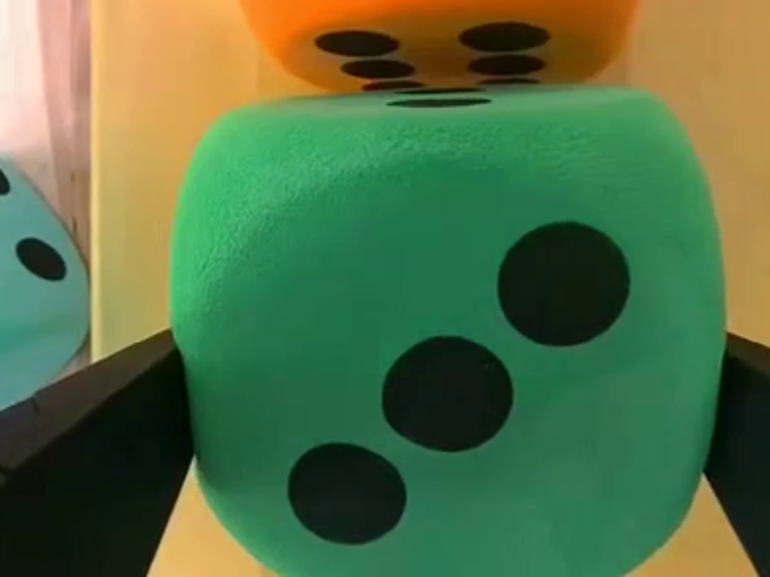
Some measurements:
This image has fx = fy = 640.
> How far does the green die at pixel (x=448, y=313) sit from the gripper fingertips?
About 0.03 m.
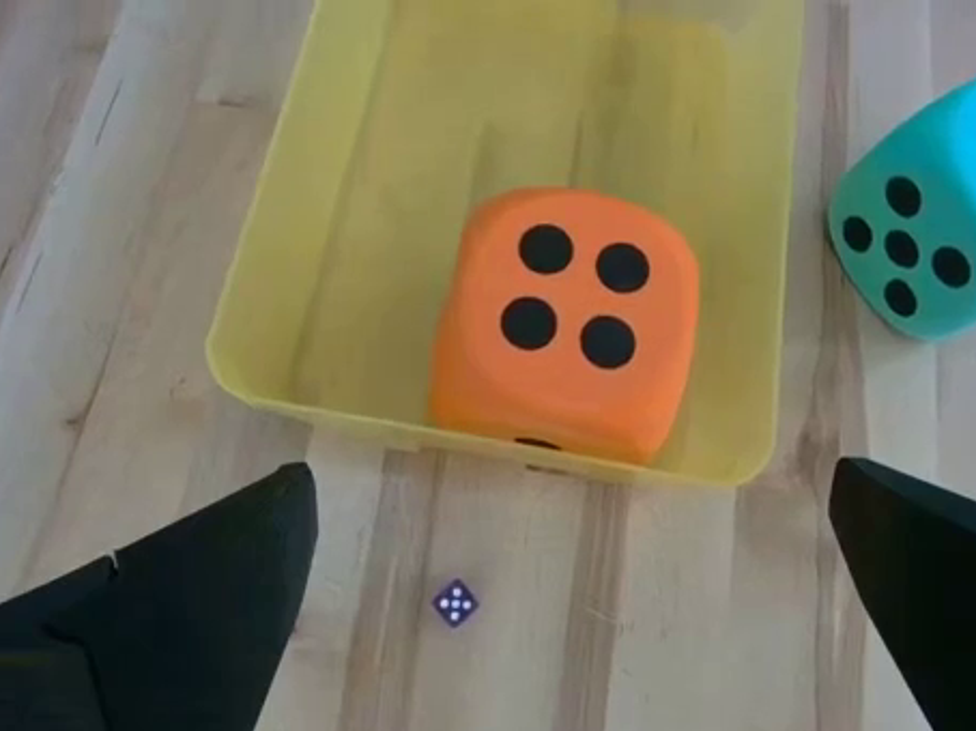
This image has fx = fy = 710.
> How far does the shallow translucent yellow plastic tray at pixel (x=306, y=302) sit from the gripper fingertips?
About 0.22 m.
